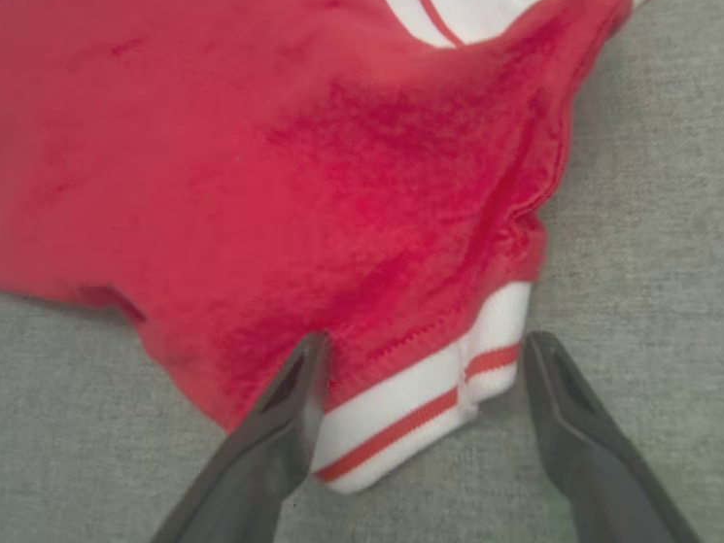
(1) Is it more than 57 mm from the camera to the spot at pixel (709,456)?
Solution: yes
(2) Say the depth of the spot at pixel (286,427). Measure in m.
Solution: I'd say 0.080 m.
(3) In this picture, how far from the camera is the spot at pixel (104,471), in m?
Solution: 0.127 m, roughly.
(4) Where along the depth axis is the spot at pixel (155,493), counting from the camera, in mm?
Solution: About 118 mm.
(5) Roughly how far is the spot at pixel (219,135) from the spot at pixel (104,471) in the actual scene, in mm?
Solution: Just about 94 mm.
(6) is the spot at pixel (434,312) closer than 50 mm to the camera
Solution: no
